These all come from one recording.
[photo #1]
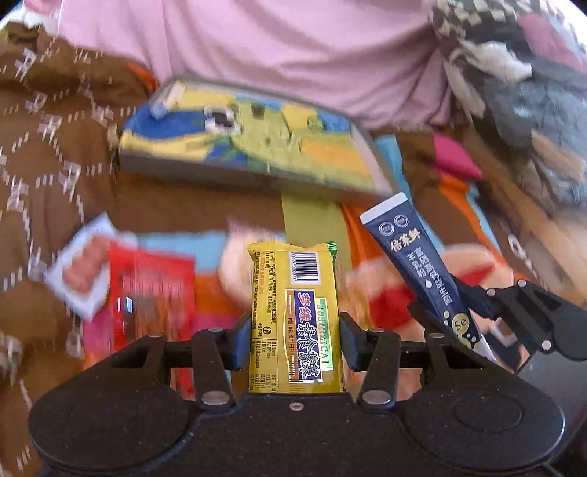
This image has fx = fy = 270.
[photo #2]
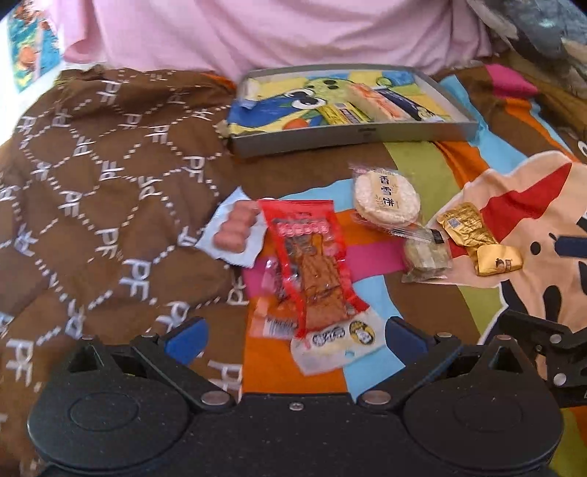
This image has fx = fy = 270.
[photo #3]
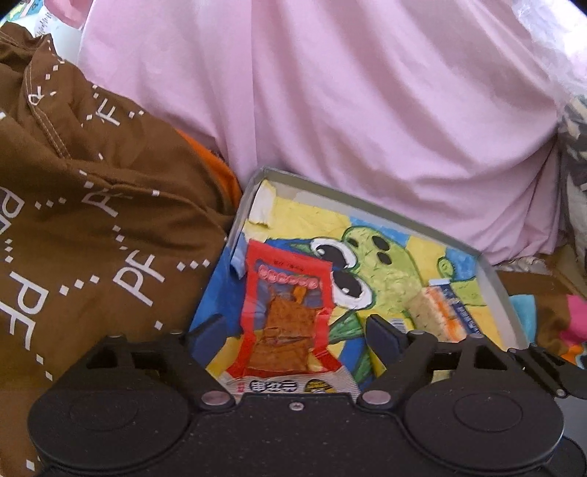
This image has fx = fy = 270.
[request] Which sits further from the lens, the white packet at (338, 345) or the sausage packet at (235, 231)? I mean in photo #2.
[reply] I think the sausage packet.
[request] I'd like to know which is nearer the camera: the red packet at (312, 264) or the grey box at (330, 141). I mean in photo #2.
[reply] The red packet sits closer.
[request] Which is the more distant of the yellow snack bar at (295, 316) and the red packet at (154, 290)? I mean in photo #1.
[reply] The red packet is farther.
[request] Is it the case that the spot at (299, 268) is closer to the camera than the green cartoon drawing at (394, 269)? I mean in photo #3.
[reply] yes
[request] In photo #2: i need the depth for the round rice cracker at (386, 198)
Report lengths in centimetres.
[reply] Roughly 26.2 cm from the viewpoint.
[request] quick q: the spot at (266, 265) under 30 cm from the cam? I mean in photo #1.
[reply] yes
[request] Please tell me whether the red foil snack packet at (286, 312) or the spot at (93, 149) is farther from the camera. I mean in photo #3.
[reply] My answer is the red foil snack packet at (286, 312).
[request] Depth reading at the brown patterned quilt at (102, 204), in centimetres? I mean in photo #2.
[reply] 23.8 cm, roughly.
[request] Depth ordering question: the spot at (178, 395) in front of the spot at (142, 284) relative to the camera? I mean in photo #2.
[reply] yes
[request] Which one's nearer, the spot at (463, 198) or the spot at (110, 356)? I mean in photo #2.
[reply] The spot at (110, 356), it seems.
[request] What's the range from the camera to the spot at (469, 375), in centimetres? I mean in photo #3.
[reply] It's roughly 5.9 cm from the lens.
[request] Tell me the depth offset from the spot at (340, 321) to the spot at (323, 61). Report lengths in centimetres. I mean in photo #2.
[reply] 22.4 cm more distance.
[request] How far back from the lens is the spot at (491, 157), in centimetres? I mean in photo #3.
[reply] It's about 30.6 cm away.
